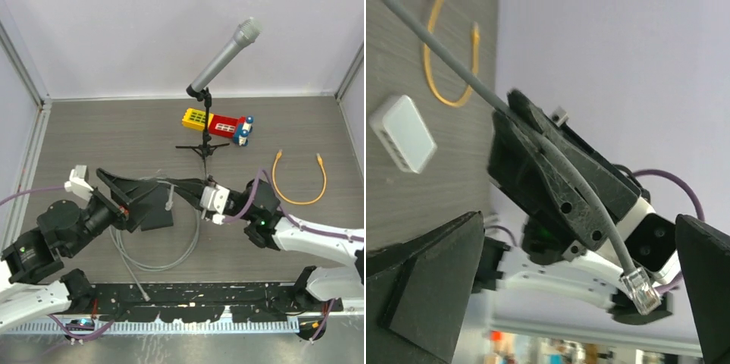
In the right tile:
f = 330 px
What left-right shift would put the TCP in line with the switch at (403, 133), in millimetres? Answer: Roughly 260 mm to the left.
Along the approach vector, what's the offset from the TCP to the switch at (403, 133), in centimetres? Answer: About 27.8 cm, forward only.
